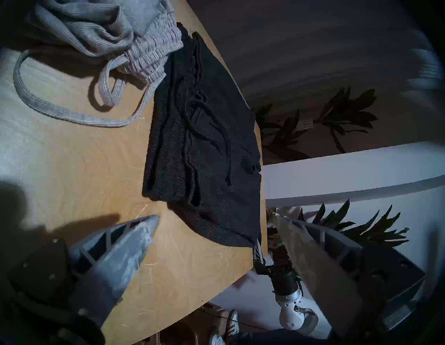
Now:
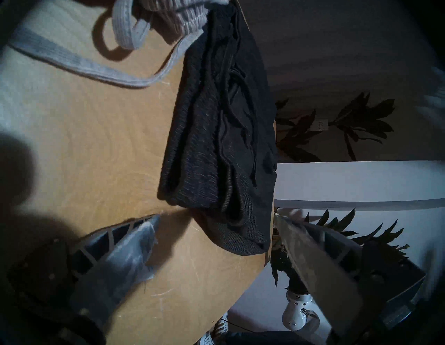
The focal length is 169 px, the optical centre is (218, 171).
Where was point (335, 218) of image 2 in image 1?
[332, 212]
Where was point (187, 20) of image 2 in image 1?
[149, 74]
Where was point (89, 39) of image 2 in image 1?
[87, 101]
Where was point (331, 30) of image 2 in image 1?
[302, 33]
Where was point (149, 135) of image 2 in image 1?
[132, 155]
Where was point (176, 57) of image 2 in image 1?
[146, 100]
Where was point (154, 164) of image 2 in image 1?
[138, 173]
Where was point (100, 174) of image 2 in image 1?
[103, 181]
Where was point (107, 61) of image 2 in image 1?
[100, 113]
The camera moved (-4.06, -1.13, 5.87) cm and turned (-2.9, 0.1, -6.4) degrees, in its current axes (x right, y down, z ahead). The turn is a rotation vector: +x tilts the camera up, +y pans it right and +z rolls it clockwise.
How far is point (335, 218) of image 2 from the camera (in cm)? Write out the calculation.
In image 1: (332, 212)
Lens distortion: too large to triangulate
Depth by eye ≈ 114.0 cm
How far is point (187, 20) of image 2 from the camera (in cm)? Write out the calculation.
In image 1: (149, 74)
Lens distortion: too large to triangulate
Depth by eye ≈ 10.8 cm
